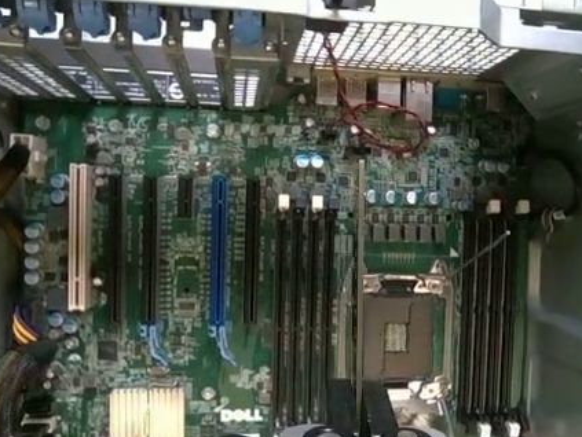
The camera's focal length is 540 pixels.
Quick one: the spot at pixel (512, 35) nearer the lens than the spot at pixel (328, 199)?
Answer: Yes.
Quick one: the spot at pixel (187, 69) nearer the lens than the spot at pixel (275, 142)?
Answer: Yes.
What depth does the camera see the spot at pixel (50, 249) at, in inches? No need to be exact. Leave out the unit.
Answer: 13
depth from camera for the spot at pixel (395, 263)
[inches] No need to be exact. Leave out the unit.
Answer: 14
